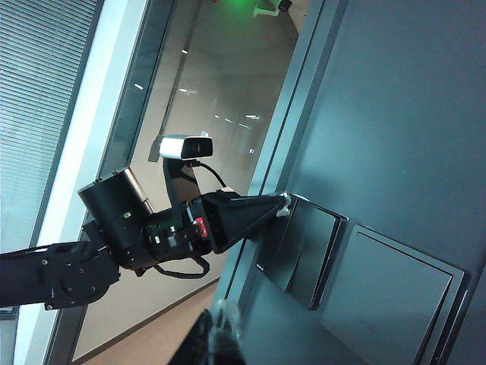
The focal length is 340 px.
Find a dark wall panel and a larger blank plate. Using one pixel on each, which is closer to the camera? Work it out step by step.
Dark wall panel: pixel (402, 122), depth ≈ 26.6 cm
Larger blank plate: pixel (390, 293), depth ≈ 23.4 cm
Compare the depths: 23.4 < 26.6
Answer: larger blank plate
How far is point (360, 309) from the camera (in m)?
0.250
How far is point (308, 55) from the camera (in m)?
0.367
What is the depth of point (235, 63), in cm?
194.6
